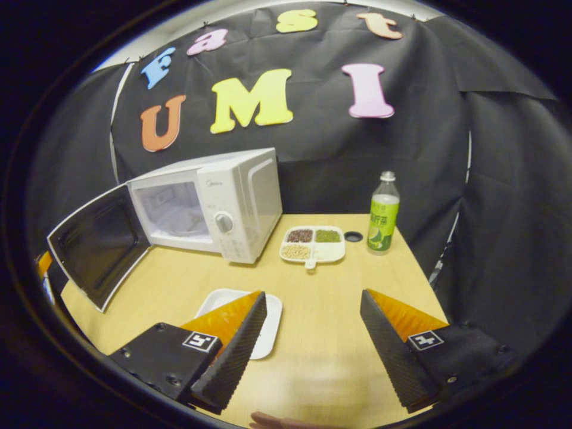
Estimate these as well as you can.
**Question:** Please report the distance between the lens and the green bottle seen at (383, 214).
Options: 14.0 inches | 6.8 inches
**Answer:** 14.0 inches

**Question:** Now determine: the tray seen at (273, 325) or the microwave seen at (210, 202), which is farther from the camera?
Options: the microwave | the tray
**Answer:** the microwave

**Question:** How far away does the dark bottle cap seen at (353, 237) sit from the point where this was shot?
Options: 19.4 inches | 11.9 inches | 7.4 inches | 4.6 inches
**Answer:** 19.4 inches

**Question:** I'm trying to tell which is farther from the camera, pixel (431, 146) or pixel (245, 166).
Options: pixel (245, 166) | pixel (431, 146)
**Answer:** pixel (431, 146)

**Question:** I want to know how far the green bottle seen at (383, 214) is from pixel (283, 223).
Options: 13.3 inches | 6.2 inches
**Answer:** 13.3 inches

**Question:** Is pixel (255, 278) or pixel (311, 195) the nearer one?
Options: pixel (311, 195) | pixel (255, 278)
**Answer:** pixel (255, 278)

